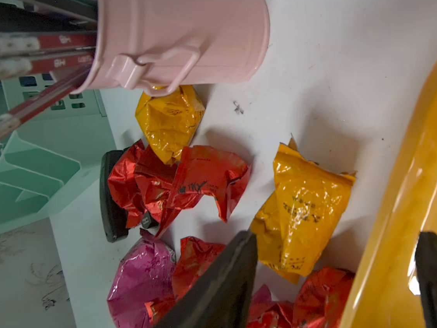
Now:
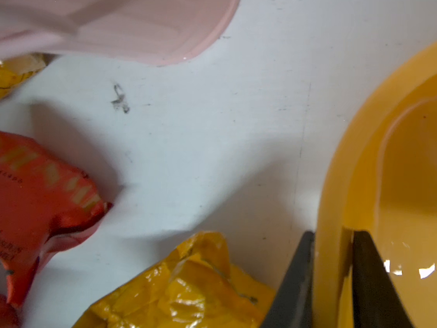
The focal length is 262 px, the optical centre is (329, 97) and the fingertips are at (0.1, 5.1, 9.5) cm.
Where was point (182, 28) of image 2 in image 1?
[245, 46]
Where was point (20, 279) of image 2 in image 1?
[221, 204]
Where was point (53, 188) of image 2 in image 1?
[222, 159]
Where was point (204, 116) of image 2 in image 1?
[276, 94]
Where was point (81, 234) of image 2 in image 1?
[241, 182]
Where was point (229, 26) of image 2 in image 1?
[269, 39]
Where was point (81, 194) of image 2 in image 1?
[235, 160]
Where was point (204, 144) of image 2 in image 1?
[281, 110]
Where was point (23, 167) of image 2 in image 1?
[208, 155]
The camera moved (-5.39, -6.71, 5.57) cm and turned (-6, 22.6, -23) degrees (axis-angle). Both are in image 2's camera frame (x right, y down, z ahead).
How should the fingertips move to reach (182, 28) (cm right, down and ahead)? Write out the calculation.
Match in image 1: (245, 46)
Lens distortion: small
Corrected for the turn = (245, 46) rotated by (6, -22.6, 23) degrees = (148, -59)
Parallax in y = -59 − 28 = -87 px
Pixels from centre = -59 − 97 = -156 px
Depth = (focal length × move down − pixels from centre × move ahead) / parallax = (262 × (-6.71) − (-156) × 5.57) / (-87) = (-1758.02 − (-868.92)) / (-87) = -889.1 / (-87) = 10.2 cm
Right of the camera ≈ -5.7 cm
Down from the camera ≈ -2.5 cm
Offset = (right, down, depth) − fingertips = (-5.7, -2.5, 10.2) − (0.1, 5.1, 9.5) = (-5.8, -7.6, 0.7) cm
Between the fingers? no
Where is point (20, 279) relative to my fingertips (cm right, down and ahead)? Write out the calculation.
Match in image 1: (221, 204)
Lens distortion: small
Corrected for the turn = (221, 204) rotated by (6, -22.6, 23) degrees = (33, 114)
Parallax in y = 114 − 279 = -165 px
Pixels from centre = 114 − 97 = 17 px
Depth = (focal length × move down − pixels from centre × move ahead) / parallax = (262 × (-6.71) − 17 × 5.57) / (-165) = (-1758.02 − 94.69) / (-165) = -1852.71 / (-165) = 11.2 cm
Right of the camera ≈ -13.3 cm
Down from the camera ≈ 7.3 cm
Offset = (right, down, depth) − fingertips = (-13.3, 7.3, 11.2) − (0.1, 5.1, 9.5) = (-13.4, 2.2, 1.7) cm
Between the fingers? no
